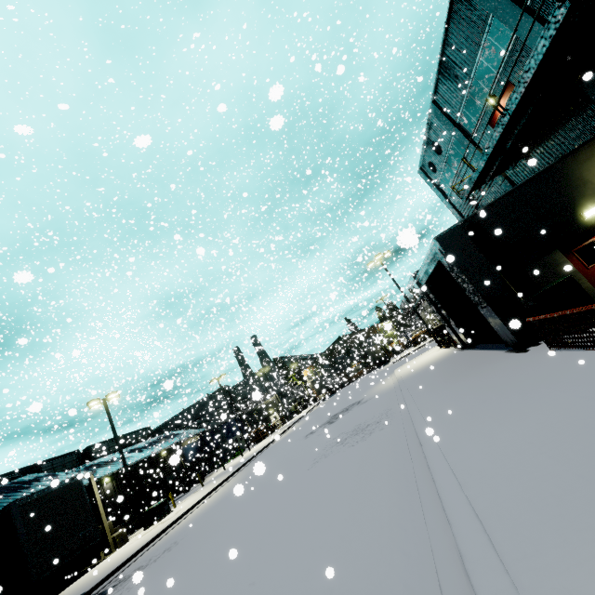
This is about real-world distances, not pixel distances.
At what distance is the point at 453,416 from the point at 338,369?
6458cm

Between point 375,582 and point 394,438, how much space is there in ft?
20.1

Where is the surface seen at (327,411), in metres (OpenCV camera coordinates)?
(3.26, 12.29, 32.09)

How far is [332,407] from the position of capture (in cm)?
3322

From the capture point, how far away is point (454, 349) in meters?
20.3

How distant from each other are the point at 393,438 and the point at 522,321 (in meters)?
5.93

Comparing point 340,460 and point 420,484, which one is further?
point 340,460

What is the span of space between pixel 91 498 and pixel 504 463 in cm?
4305

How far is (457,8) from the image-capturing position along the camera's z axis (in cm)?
1477

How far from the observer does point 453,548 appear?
3.75 metres

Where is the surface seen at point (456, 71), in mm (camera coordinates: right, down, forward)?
(9220, -13091, 17203)

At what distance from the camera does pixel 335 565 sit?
4945mm

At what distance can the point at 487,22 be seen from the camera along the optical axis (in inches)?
543

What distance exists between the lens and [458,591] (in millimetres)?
3145

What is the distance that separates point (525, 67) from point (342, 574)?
48.2 feet

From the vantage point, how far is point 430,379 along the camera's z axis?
47.2 ft

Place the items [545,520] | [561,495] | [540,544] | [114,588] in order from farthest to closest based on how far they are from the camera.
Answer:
[114,588], [561,495], [545,520], [540,544]

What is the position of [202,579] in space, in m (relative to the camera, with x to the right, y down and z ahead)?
(-2.43, 7.19, 7.59)

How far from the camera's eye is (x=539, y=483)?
3.68 m

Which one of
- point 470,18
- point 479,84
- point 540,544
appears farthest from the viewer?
point 479,84

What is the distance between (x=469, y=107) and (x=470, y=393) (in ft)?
59.5

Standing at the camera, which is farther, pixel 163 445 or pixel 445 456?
pixel 163 445

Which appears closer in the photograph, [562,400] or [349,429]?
[562,400]
